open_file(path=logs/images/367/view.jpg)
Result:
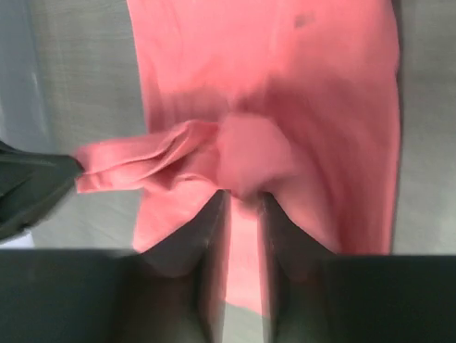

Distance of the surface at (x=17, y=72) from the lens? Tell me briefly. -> Roughly 54.5 centimeters.
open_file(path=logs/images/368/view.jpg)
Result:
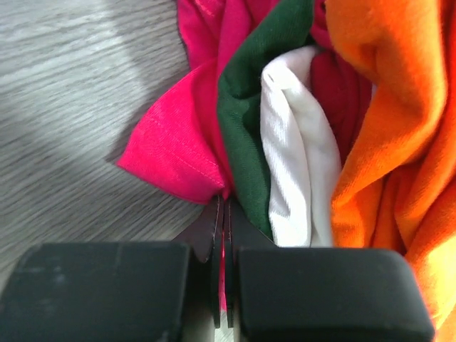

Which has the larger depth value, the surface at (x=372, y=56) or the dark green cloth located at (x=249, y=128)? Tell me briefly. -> The dark green cloth located at (x=249, y=128) is more distant.
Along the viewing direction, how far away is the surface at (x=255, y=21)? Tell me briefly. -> Maybe 10.3 centimeters.
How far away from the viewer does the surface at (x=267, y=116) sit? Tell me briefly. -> The surface at (x=267, y=116) sits about 9.7 centimeters away.
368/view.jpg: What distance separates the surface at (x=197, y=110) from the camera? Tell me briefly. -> 11.7 centimeters, roughly.
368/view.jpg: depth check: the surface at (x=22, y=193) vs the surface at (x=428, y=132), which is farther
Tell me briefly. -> I'd go with the surface at (x=22, y=193).
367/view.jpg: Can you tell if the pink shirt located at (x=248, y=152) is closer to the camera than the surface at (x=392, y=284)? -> No
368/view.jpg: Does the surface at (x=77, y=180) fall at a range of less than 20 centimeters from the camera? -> Yes
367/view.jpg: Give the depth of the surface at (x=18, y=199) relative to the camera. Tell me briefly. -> It's roughly 28.2 centimeters from the lens.
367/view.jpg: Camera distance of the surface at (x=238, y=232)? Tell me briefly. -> Depth: 26.1 centimeters.
